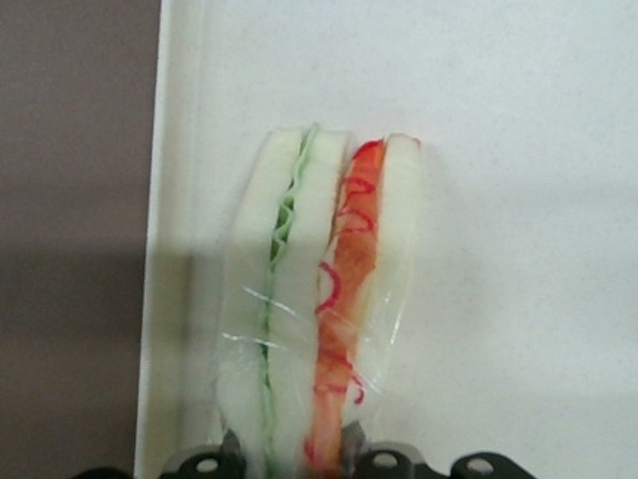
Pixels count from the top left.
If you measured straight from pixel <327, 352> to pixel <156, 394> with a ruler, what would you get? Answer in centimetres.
Around 8.3 cm
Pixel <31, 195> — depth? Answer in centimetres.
Around 20.5 cm
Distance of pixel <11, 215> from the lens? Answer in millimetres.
Around 206 mm
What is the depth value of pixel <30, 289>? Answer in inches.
Around 8.2 in
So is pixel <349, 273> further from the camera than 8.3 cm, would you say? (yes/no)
Yes
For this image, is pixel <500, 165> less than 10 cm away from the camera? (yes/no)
No
